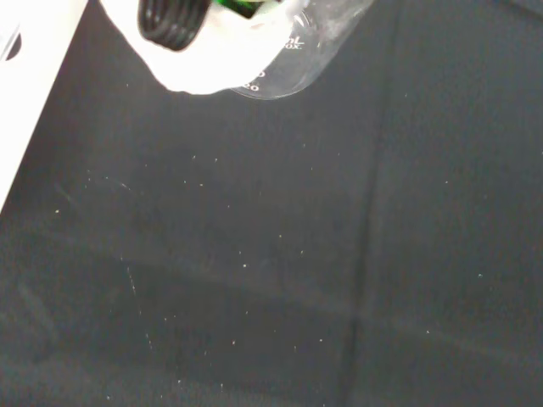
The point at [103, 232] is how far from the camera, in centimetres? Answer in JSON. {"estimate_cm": 34.1}
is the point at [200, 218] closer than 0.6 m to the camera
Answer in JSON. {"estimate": true}
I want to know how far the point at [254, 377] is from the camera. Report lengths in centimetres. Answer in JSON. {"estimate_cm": 34.6}
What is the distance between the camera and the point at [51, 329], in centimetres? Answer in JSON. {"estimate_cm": 31.5}
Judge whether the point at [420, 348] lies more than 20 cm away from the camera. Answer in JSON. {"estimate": true}
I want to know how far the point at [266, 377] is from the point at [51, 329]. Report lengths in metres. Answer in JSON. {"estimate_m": 0.140}
